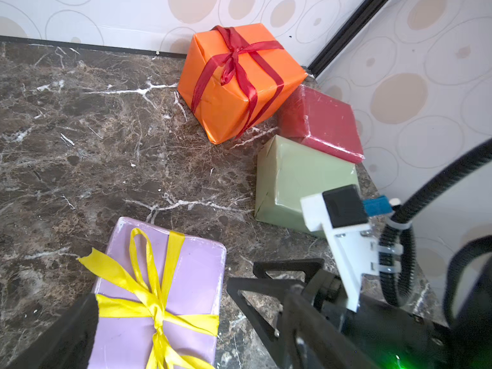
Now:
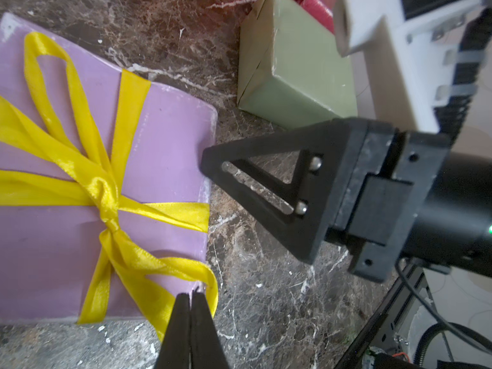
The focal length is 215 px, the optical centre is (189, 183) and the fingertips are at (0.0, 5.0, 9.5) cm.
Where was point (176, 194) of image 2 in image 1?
[197, 309]
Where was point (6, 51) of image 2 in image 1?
[119, 237]
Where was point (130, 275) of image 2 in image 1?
[165, 364]
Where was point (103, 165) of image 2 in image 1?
[158, 294]
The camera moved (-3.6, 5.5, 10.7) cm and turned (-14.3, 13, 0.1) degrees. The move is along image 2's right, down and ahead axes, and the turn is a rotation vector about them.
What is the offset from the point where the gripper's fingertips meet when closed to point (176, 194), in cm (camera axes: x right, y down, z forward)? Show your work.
Same point in image 1: (197, 309)
Lens distortion: small, but non-square pixels can throw off triangulation
Estimated depth ≈ 12.8 cm
Right of the camera = (x − centre x) × depth / focal length = (176 − 189) × 12.8 / 215 = -0.8 cm
Down from the camera = (y − centre y) × depth / focal length = (194 − 183) × 12.8 / 215 = 0.7 cm
From the fingertips = (right, down, depth) − fingertips = (-0.8, 0.7, 12.8) − (0.0, 5.0, 9.5) = (-0.8, -4.3, 3.3) cm
Between the fingers? no
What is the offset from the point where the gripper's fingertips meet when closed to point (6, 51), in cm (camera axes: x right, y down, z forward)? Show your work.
Same point in image 1: (119, 237)
Lens distortion: small, but non-square pixels can throw off triangulation
Estimated depth ≈ 10.0 cm
Right of the camera ≈ -8.5 cm
Down from the camera ≈ -5.8 cm
From the fingertips = (right, down, depth) − fingertips = (-8.5, -5.8, 10.0) − (0.0, 5.0, 9.5) = (-8.5, -10.8, 0.5) cm
Between the fingers? no
